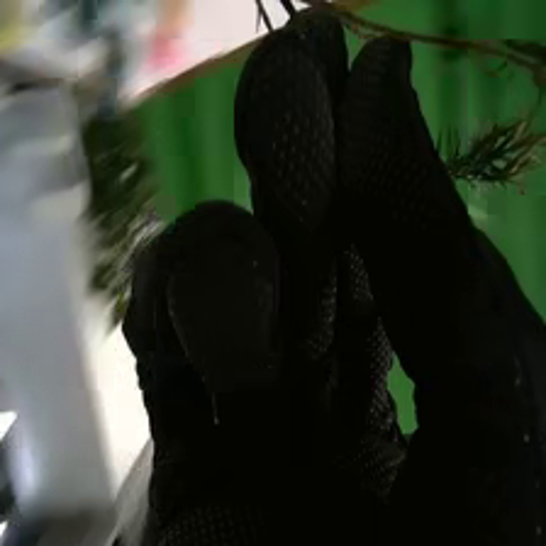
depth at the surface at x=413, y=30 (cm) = 112.5
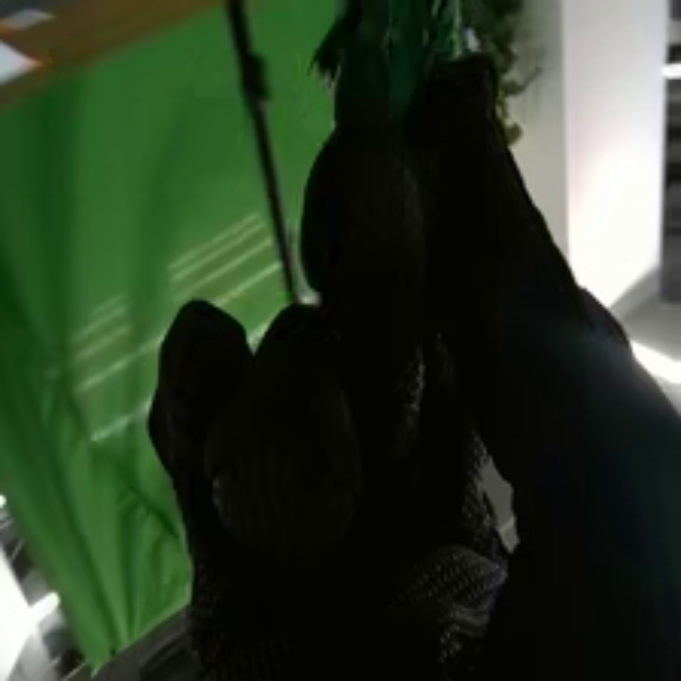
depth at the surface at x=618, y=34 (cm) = 232.5
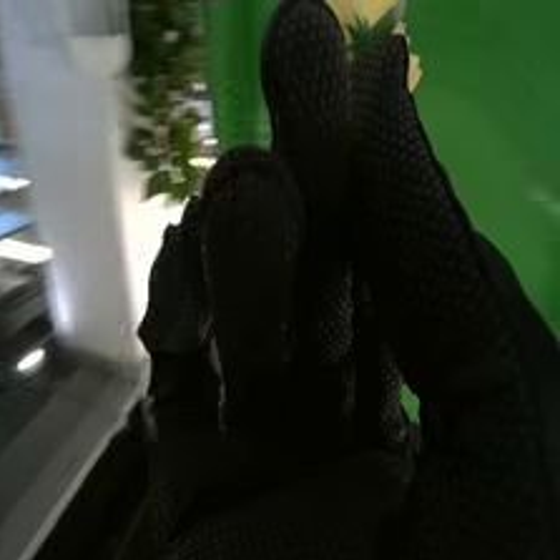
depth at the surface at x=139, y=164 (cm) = 295.1
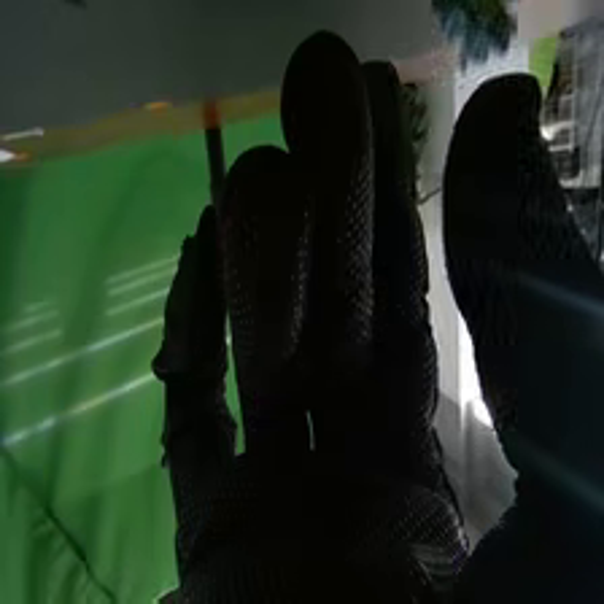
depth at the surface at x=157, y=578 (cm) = 130.7
